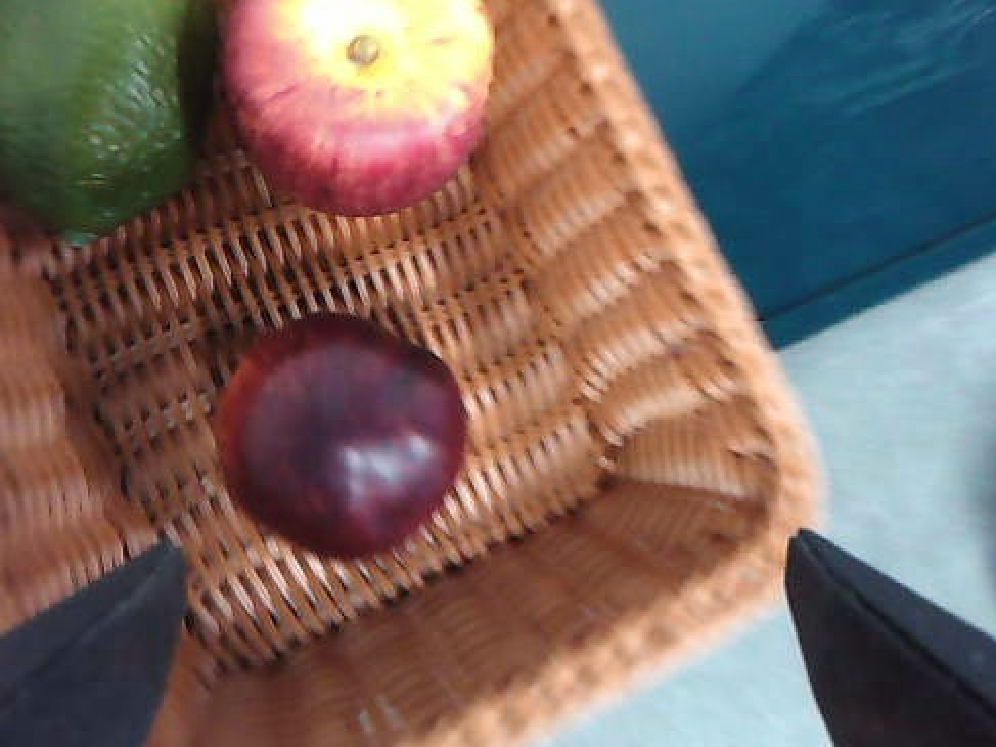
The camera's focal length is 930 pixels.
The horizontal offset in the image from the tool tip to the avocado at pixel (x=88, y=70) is 10 cm to the left.
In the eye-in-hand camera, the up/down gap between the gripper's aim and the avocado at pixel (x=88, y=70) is 5 cm up.
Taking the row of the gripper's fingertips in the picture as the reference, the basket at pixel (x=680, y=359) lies above it.
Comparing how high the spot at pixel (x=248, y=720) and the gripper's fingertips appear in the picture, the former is lower.
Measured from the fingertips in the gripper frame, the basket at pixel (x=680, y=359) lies 5 cm to the right, 2 cm down and 13 cm forward.
